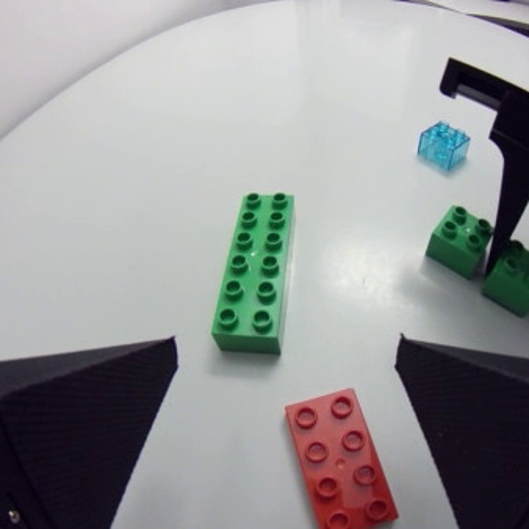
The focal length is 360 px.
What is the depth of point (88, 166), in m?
0.298
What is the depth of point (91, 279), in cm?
21.0
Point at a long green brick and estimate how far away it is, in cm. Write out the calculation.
Pixel: (255, 269)
Edges: (225, 269), (286, 275)
Apparent size = √((286 − 225)² + (275 − 269)²) = 61 px
Real size ≈ 3.1 cm
Distance from the camera = focal length × real size ÷ apparent size = 360 × 3.1 ÷ 61 = 18.3 cm
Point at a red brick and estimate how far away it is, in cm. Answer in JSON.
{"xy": [338, 467], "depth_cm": 12.5}
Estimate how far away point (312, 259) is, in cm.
20.7
